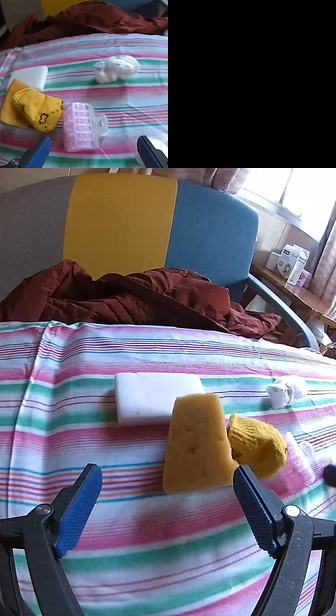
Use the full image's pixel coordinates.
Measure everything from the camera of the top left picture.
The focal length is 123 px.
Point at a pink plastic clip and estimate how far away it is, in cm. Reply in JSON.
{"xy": [80, 128], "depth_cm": 15.4}
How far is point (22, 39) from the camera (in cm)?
40.5
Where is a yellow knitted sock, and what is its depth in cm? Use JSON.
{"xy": [38, 110], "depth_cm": 14.7}
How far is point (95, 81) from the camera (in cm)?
22.1
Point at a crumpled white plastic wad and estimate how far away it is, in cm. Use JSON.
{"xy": [116, 69], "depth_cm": 18.7}
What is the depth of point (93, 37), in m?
0.29
